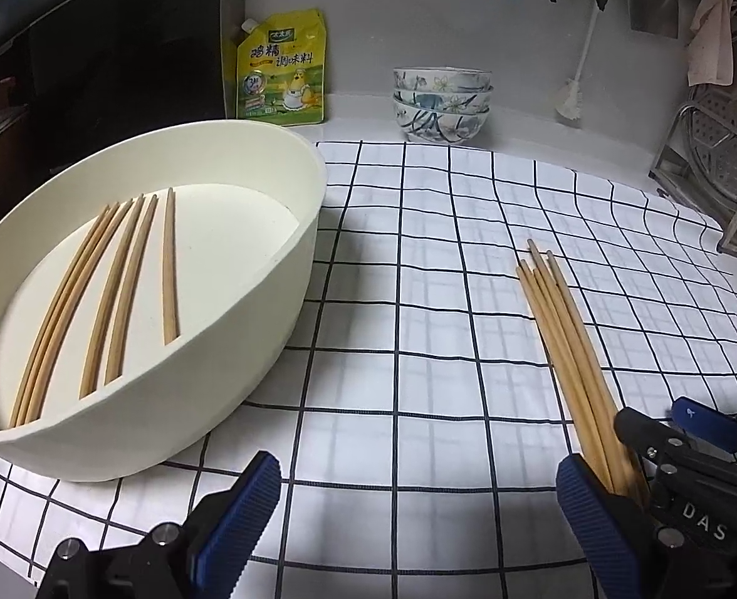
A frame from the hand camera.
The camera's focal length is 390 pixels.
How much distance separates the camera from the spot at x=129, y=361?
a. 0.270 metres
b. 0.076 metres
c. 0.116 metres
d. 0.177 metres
d.
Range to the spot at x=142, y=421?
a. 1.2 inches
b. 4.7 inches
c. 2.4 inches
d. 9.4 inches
b.
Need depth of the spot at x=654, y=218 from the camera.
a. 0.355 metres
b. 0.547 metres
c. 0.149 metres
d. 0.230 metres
a.
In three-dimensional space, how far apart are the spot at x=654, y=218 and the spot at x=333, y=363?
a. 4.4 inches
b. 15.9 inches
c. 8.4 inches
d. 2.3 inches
b.
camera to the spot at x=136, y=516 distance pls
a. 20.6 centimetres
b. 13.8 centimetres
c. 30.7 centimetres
b.
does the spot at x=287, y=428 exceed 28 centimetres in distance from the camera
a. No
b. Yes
a.
